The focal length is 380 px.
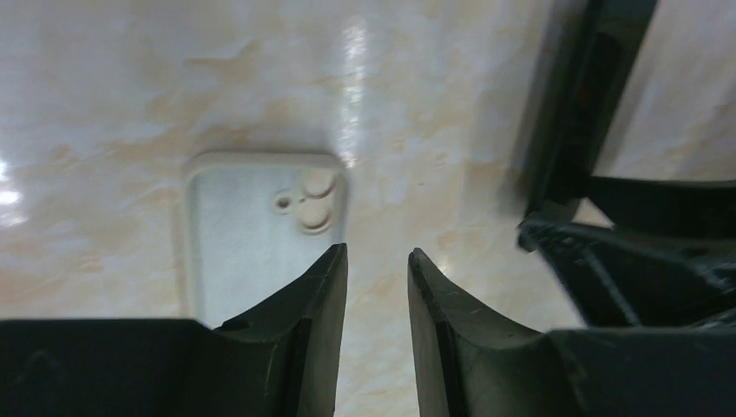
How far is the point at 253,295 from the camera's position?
20.3 centimetres

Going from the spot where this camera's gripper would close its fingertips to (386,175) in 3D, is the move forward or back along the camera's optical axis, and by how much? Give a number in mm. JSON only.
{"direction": "forward", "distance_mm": 48}

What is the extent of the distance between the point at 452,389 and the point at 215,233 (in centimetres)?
14.6

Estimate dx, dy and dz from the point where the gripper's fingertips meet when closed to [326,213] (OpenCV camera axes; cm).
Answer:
(-2.5, -1.7, 4.5)

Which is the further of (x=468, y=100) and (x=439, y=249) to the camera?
(x=439, y=249)

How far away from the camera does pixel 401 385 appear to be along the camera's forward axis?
1.001ft

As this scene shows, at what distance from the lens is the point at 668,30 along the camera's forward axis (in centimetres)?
22.1

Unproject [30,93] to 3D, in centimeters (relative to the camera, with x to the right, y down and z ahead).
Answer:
(-11.6, -3.9, 12.5)

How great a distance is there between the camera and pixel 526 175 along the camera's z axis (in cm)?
23.7

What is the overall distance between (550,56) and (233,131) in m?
0.166

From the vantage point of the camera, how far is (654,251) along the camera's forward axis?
16.3 centimetres

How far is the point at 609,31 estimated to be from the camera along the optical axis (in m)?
0.195

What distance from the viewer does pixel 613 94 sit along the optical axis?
0.710 feet

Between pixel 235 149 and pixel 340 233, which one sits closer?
pixel 235 149

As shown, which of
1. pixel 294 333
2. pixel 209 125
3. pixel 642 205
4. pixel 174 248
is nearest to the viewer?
pixel 294 333

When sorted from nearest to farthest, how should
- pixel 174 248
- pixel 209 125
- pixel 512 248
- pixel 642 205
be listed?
1. pixel 209 125
2. pixel 174 248
3. pixel 642 205
4. pixel 512 248

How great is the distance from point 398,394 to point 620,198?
22.4cm

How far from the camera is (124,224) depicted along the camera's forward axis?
158 mm

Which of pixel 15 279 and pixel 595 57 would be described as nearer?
pixel 15 279

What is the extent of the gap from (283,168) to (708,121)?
0.321 m

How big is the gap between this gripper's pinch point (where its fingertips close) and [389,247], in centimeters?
7.5

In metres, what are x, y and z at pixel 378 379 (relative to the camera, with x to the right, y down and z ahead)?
(0.004, 0.131, 0.288)

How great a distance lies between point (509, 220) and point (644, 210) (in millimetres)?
81

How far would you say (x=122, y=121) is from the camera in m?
0.139

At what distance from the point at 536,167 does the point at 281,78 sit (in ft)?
0.545

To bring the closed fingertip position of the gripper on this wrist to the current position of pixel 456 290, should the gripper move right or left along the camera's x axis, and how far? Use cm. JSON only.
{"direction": "right", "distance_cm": 2.2}

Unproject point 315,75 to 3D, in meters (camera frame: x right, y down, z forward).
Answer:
(-0.025, -0.056, 0.158)
